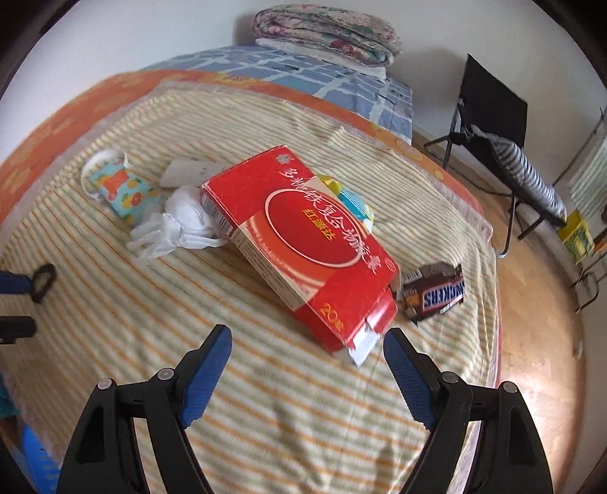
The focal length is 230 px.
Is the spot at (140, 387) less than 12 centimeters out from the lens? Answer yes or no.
Yes
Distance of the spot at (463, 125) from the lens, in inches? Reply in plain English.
The spot at (463, 125) appears at a camera distance of 27.6 inches.
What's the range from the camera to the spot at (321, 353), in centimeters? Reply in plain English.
From the lens, the spot at (321, 353) is about 15.1 centimeters away.
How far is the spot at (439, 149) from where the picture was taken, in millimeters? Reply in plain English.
The spot at (439, 149) sits 1178 millimeters from the camera.
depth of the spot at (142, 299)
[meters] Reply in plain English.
The depth of the spot at (142, 299) is 0.132 meters.
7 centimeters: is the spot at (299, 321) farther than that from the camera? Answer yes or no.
Yes
